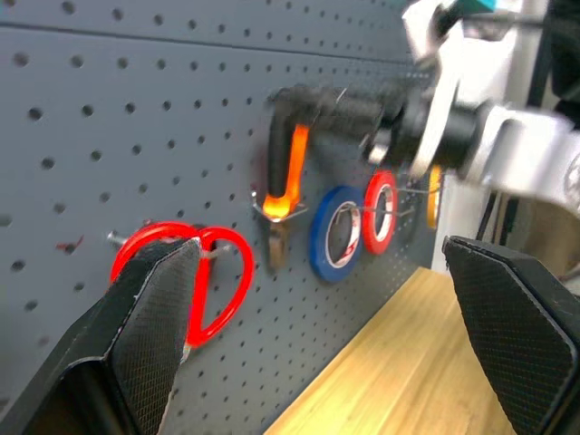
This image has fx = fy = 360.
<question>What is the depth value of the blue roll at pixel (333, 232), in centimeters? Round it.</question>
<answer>About 41 centimeters.</answer>
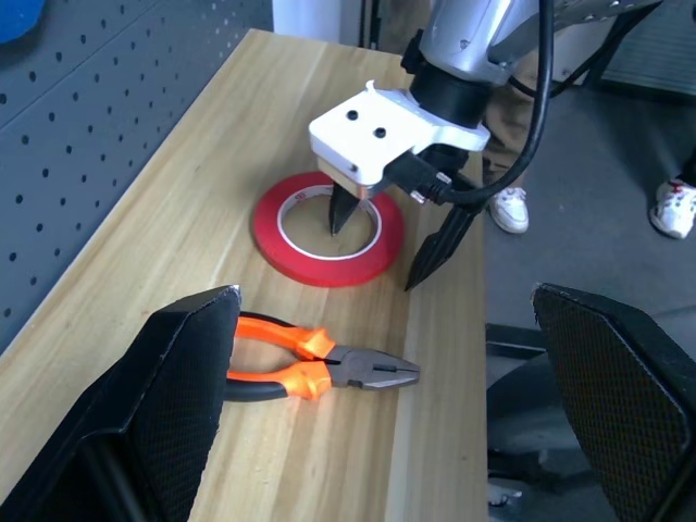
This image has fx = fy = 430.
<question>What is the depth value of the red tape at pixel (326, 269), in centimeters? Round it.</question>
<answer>About 30 centimeters.</answer>
